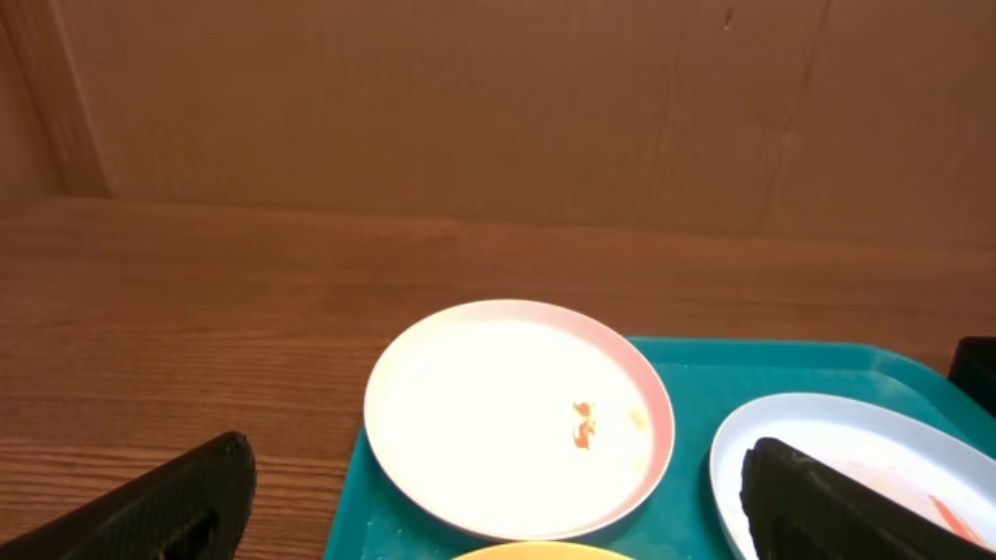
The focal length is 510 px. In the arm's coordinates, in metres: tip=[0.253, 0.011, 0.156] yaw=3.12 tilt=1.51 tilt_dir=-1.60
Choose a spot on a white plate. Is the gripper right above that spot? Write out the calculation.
White plate: at (520, 419)
Going straight down, the gripper lands: below the image
Error right in the image ≈ 0.023 m
Error up in the image ≈ 0.171 m
Image right, in the arm's axes = (cos(yaw), sin(yaw)) = (cos(3.12), sin(3.12)) = (-1.000, 0.022)
Image up, in the arm's axes = (-sin(yaw), cos(yaw)) = (-0.022, -1.000)
Move = error right × image right + error up × image up = 0.023 × (-1.000, 0.022) + 0.171 × (-0.022, -1.000) = (-0.027, -0.170) m
Goal = tip + move = (0.253, 0.011) + (-0.027, -0.170) = (0.226, -0.159) m
Distance to move = √((-0.027)² + (-0.170)²) = 0.172 m
Lined up (within 0.02 m)? 0.172 ≥ 0.02, so no
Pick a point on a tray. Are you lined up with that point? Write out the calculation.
Tray: at (718, 374)
Going straight down, the gripper lands: below the image
Error right in the image ≈ 0.177 m
Error up in the image ≈ 0.233 m
Image right, in the arm's axes = (cos(yaw), sin(yaw)) = (cos(3.12), sin(3.12)) = (-1.000, 0.022)
Image up, in the arm's axes = (-sin(yaw), cos(yaw)) = (-0.022, -1.000)
Move = error right × image right + error up × image up = 0.177 × (-1.000, 0.022) + 0.233 × (-0.022, -1.000) = (-0.182, -0.229) m
Goal = tip + move = (0.253, 0.011) + (-0.182, -0.229) = (0.071, -0.218) m
Distance to move = √((-0.182)² + (-0.229)²) = 0.293 m
Lined up (within 0.02 m)? 0.293 ≥ 0.02, so no
